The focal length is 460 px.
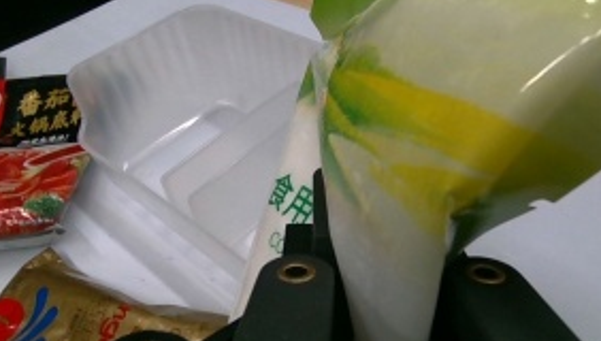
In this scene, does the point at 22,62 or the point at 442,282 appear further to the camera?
the point at 22,62

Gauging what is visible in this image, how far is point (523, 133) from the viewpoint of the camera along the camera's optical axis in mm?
64

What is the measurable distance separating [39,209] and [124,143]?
0.281 ft

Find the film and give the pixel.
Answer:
(467, 120)

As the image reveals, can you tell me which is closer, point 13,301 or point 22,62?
point 13,301

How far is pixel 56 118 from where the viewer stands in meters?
0.41

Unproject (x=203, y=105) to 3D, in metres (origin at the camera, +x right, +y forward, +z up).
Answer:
(-0.086, 0.422, 0.058)

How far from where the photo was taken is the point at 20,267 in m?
0.33

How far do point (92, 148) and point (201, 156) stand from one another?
9.7 cm

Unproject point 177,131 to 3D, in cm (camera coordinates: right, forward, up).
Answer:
(-10.6, 41.0, 3.4)

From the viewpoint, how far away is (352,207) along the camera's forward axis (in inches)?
3.40

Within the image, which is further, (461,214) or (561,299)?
(561,299)

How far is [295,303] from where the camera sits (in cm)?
6.6

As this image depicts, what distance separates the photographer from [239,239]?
0.31 metres

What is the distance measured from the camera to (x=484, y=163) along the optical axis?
68 millimetres

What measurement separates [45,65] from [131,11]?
130 millimetres

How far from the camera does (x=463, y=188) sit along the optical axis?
7.0 cm

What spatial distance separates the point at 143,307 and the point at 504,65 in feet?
0.77
